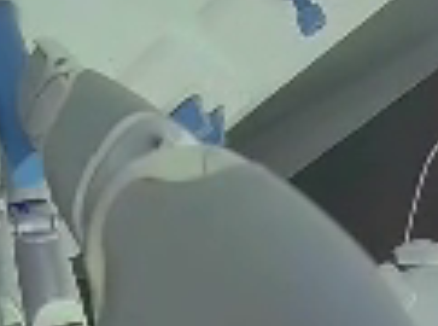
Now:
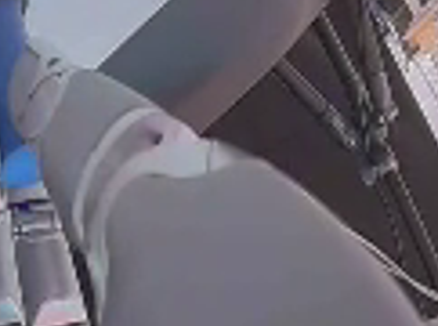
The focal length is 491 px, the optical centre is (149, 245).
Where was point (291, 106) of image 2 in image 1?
out of view
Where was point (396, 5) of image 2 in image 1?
out of view
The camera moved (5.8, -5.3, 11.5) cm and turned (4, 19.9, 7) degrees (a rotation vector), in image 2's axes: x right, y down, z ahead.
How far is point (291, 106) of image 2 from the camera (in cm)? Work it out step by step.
In image 1: out of view, so can't triangulate
Depth by eye ≈ 66.7 cm
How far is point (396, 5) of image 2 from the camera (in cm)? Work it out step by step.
In image 1: out of view, so can't triangulate
Depth by eye ≈ 273.1 cm
